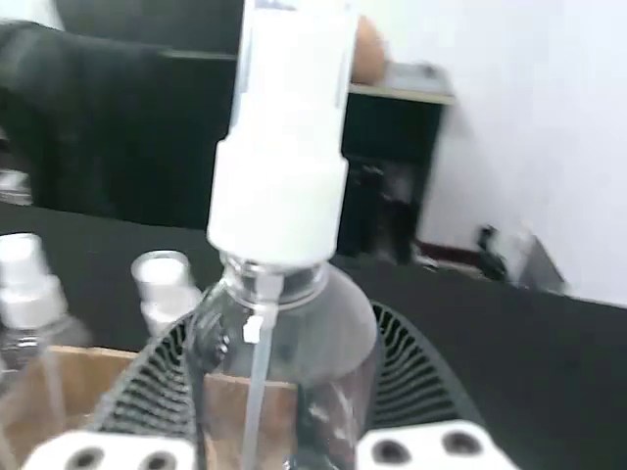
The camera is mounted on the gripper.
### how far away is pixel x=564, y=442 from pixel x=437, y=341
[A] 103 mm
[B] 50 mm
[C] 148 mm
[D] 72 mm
A

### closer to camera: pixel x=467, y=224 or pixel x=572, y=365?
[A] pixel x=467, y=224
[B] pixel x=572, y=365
B

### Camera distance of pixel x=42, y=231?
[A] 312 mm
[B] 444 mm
B

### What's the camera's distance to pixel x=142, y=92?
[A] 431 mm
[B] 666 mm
B

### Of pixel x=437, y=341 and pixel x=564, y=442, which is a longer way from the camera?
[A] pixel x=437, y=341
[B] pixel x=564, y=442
A

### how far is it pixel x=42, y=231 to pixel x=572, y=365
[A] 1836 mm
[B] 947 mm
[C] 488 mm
C

